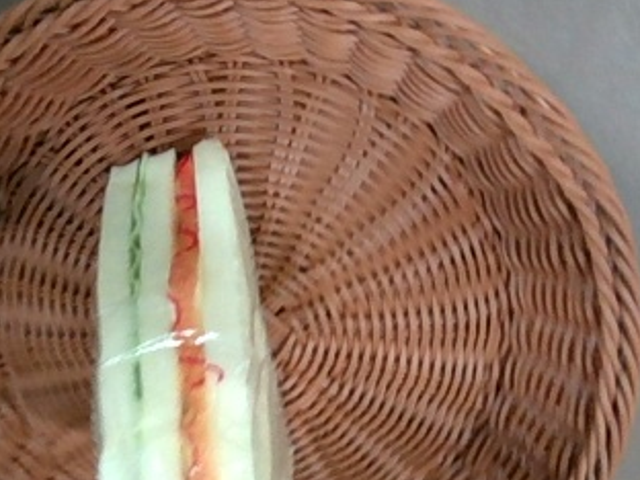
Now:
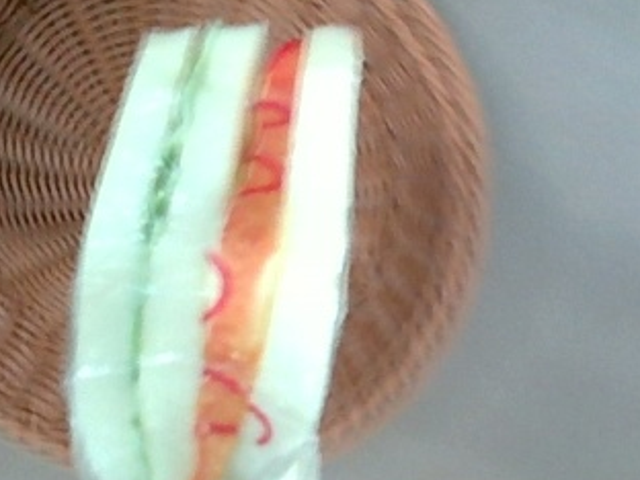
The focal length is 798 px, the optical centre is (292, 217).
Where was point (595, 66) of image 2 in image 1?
out of view
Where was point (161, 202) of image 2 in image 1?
moved
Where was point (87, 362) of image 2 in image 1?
moved
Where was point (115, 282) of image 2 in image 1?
moved
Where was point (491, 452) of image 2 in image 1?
out of view
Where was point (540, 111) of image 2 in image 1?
out of view
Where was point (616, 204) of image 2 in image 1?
out of view
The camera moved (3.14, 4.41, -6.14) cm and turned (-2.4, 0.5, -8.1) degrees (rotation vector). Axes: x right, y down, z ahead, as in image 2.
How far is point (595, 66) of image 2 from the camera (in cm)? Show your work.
Match in image 1: out of view, so can't triangulate
Depth ≈ 38.0 cm
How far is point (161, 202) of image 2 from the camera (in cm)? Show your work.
Match in image 1: it moved, so can't triangulate
Depth ≈ 14.3 cm
